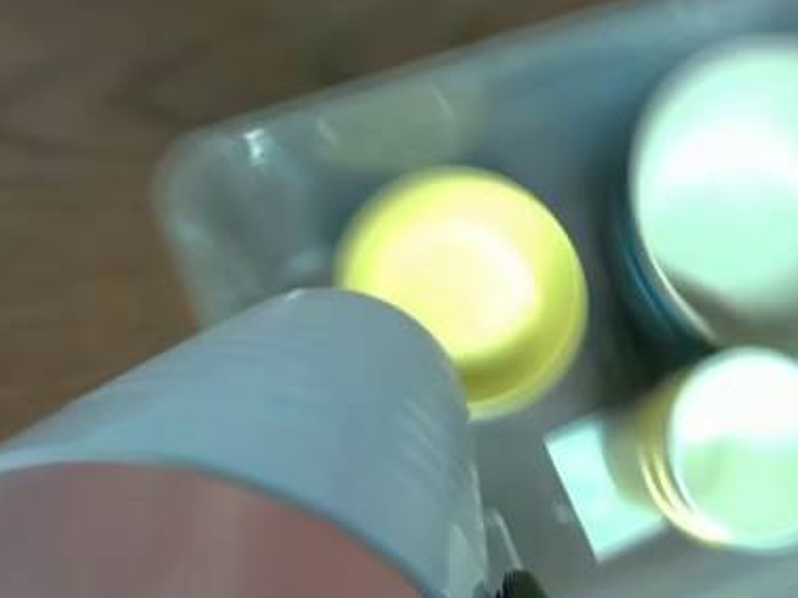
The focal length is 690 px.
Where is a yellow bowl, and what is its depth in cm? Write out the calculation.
Position in the image: (454, 246)
Opposite edges: (383, 188), (566, 366)
Apparent span = √((566 − 383)² + (366 − 188)²) = 255 px
Actual span ≈ 12.8 cm
Depth = focal length × actual span / apparent span = 690 × 12.8 / 255 = 34.6 cm
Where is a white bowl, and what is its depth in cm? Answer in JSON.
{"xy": [796, 214], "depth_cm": 38.1}
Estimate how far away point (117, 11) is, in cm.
41.2
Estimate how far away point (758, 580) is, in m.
0.399
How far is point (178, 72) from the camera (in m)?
0.410
